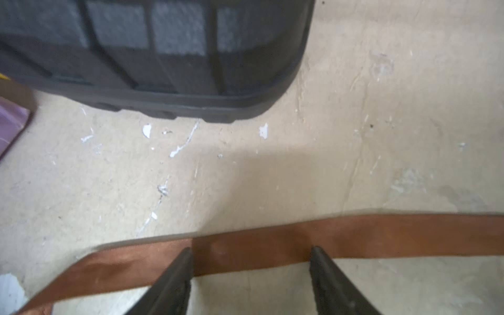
[INFO] the brown satin ribbon at (378, 235) horizontal side vs hand: Right.
[INFO] TCP to the brown satin ribbon at (378, 235) along tool axis: 0.3 inches.
